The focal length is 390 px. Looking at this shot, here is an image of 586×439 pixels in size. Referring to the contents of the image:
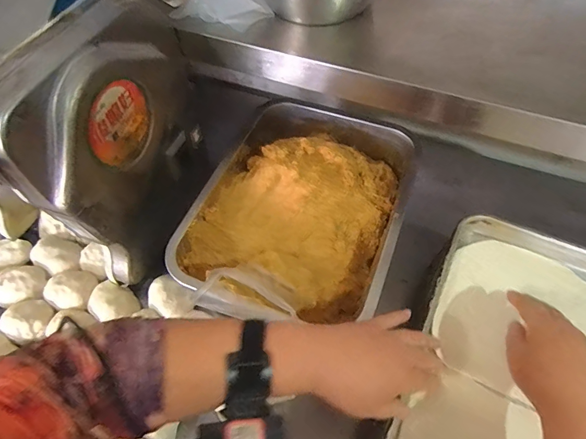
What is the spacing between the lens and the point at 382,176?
23.71 inches

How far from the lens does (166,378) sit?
288 mm

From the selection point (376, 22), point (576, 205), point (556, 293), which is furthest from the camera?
point (576, 205)

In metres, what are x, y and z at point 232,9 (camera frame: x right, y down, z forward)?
(-0.075, -0.262, 0.487)

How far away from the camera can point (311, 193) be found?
544mm

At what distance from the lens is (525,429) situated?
1.292 ft

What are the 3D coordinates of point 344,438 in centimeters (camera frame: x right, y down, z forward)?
(10.0, 43.2, 75.9)

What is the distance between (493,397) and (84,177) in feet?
1.58

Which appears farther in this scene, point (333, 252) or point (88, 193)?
point (333, 252)

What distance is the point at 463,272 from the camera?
48.9 centimetres

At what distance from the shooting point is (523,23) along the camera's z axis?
0.49 m

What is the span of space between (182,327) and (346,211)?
306 millimetres

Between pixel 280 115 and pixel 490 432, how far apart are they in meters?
0.50

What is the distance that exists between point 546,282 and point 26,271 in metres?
0.73

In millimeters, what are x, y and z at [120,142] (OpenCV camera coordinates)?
(-192, -85, 427)

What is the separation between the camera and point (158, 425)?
29.4 centimetres

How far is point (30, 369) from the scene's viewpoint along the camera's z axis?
10.04 inches

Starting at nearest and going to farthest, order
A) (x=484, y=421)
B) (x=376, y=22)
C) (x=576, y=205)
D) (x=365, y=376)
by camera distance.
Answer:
(x=365, y=376)
(x=484, y=421)
(x=376, y=22)
(x=576, y=205)

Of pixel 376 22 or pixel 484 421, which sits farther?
pixel 376 22

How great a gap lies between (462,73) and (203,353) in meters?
0.41

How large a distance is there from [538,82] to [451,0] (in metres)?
0.17

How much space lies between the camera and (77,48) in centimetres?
36.2

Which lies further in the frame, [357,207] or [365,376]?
[357,207]
